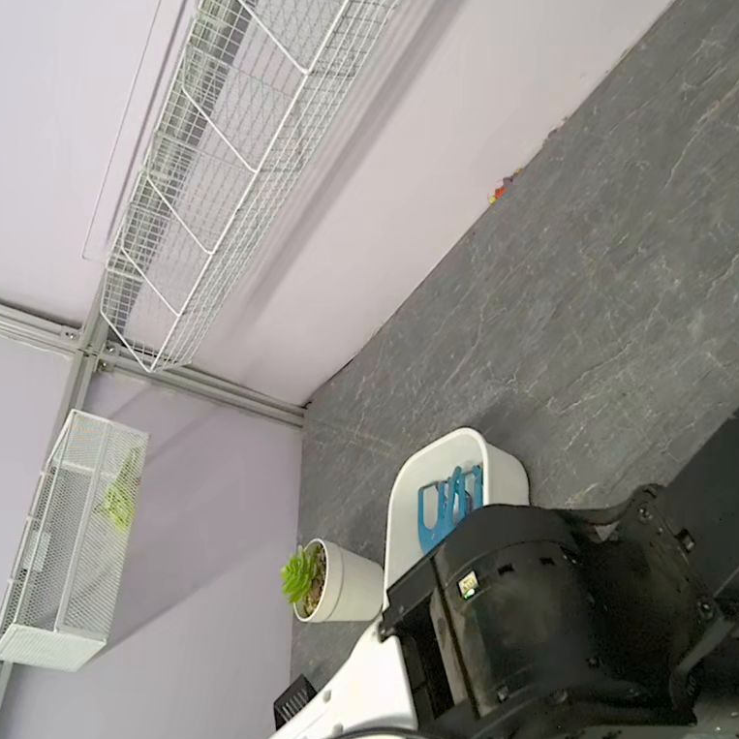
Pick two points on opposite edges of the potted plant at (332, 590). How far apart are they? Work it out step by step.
True size ≈ 8.3 cm
Edges: (332, 543), (332, 620)
Size in the image = 620 - 543 = 77 px
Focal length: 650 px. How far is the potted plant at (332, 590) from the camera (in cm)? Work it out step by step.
Distance from the camera = focal length × true size / size in the image = 650 × 8.3 / 77 = 70.1 cm
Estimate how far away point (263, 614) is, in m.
1.007
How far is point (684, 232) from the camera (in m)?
0.532
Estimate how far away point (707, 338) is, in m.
0.489
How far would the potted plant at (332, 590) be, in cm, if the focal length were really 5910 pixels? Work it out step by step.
Distance from the camera = focal length × true size / size in the image = 5910 × 8.3 / 77 = 637.1 cm
